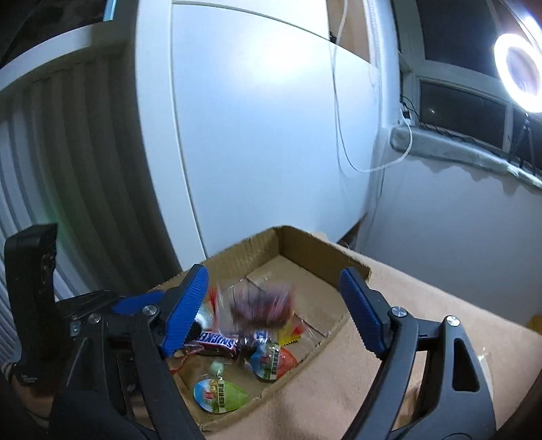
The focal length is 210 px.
I'm trying to tell which is farther from the camera, the spot at column 223, row 307 or the spot at column 305, row 154.
spot at column 305, row 154
I'm trying to tell which is farther from the camera, the spot at column 115, row 226 or the spot at column 291, row 364.
spot at column 115, row 226
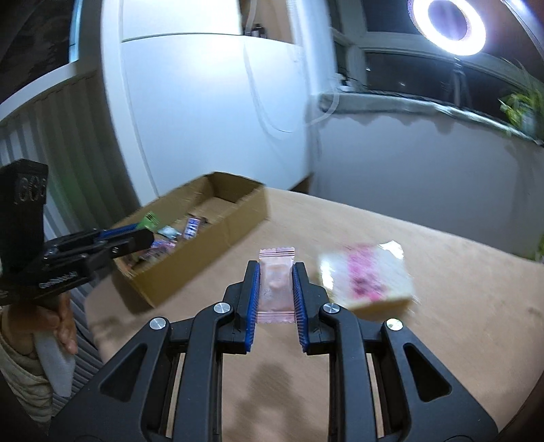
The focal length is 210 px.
I'm trying to tell which is farther from the camera, the spot at column 391, row 316 or the spot at column 165, row 278.
spot at column 165, row 278
I'm trying to tell which is farther from the camera, the spot at column 179, row 222 or the spot at column 341, row 149.
spot at column 341, row 149
